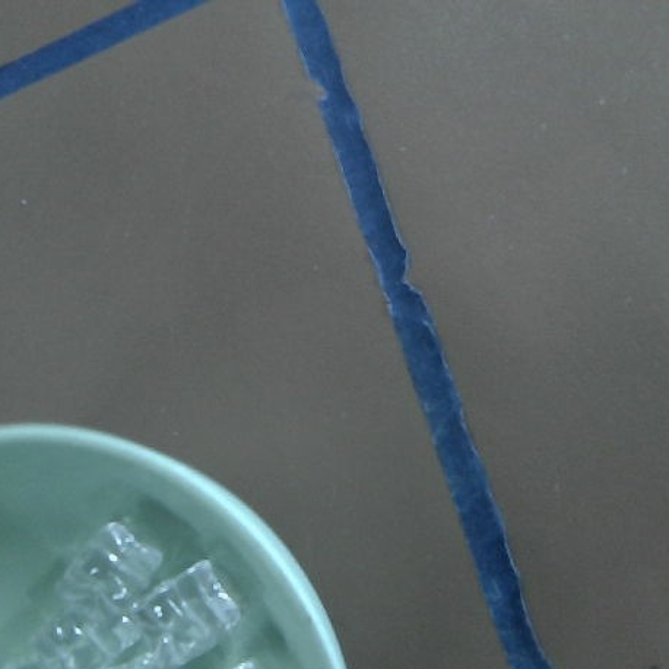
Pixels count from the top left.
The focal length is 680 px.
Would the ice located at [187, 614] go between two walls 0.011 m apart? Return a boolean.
False

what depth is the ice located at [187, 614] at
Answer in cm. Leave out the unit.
17.4

